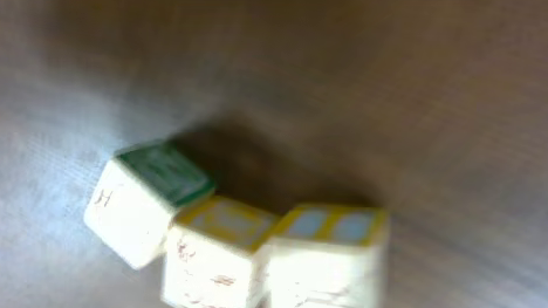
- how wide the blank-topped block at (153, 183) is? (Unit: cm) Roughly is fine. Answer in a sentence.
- The breadth of the blank-topped block at (153, 183) is about 3 cm.
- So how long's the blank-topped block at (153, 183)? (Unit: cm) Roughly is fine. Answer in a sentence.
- The longest side of the blank-topped block at (153, 183) is approximately 4 cm.
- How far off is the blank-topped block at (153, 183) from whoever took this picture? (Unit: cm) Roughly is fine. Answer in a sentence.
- Looking through the camera, the blank-topped block at (153, 183) is about 13 cm away.
